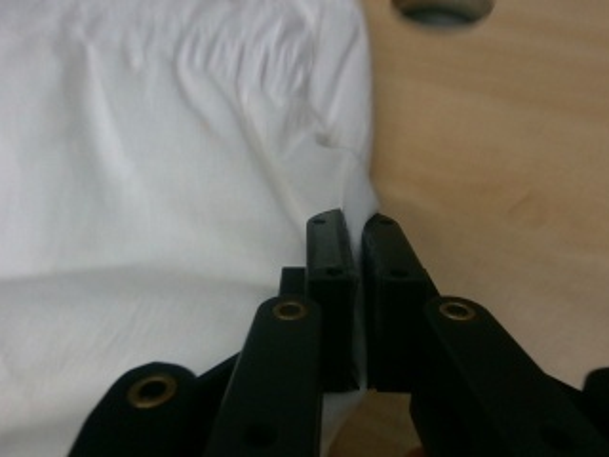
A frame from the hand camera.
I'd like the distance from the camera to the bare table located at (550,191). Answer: 14.6 cm.
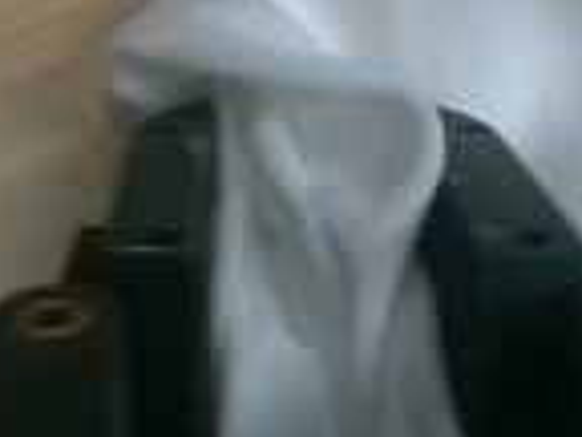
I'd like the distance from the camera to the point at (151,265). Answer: 7.4 cm.
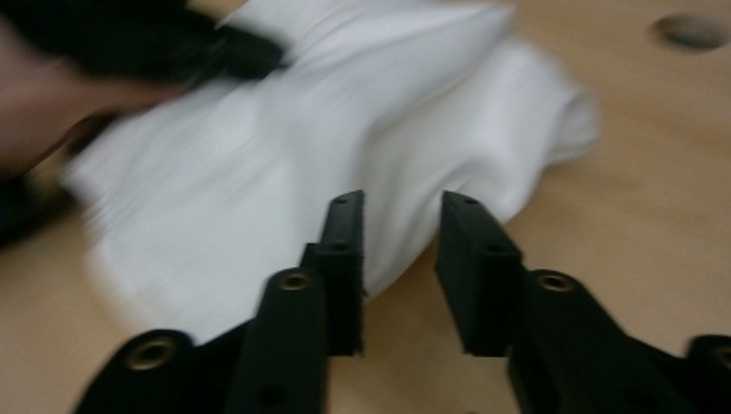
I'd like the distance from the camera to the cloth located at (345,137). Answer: 16.6 cm.
